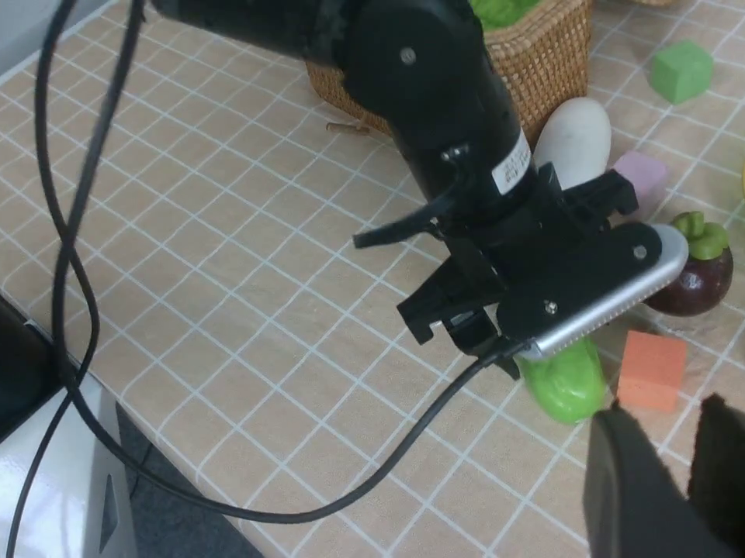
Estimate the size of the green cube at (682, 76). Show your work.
Real span: about 5.0 cm
Edges: (669, 44), (692, 98)
Span in pixels = sqrt((692 - 669)^2 + (98 - 44)^2) = 59 px
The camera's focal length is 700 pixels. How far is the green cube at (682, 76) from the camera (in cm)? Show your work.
Distance = focal length * real span / span in pixels = 700 * 5.0 / 59 = 59.3 cm
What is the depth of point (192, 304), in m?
0.59
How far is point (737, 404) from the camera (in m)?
0.45
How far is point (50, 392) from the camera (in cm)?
56.5
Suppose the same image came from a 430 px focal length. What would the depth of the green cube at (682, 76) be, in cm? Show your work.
Distance = focal length * real span / span in pixels = 430 * 5.0 / 59 = 36.4 cm
